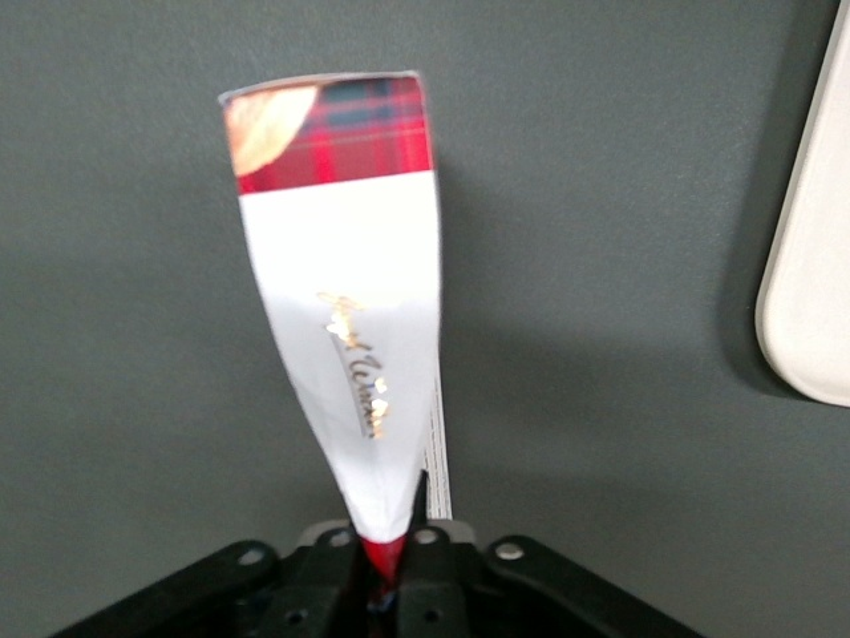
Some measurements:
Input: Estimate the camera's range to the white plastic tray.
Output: Estimated at 0.190 meters.
